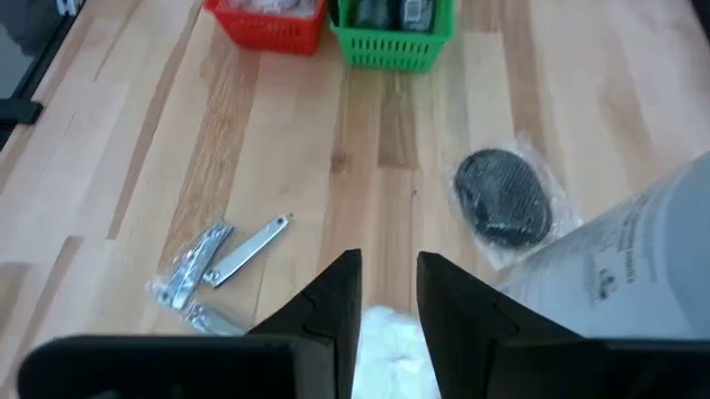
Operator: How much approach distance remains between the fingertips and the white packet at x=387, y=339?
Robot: around 107mm
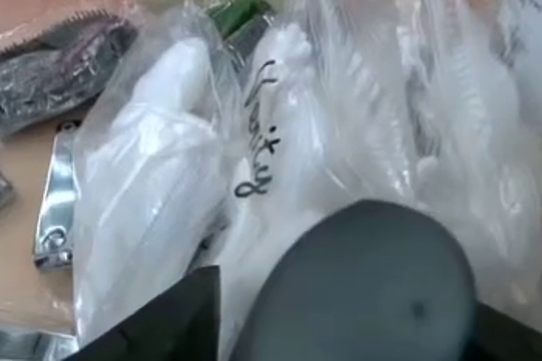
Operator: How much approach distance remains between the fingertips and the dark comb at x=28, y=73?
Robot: around 151mm
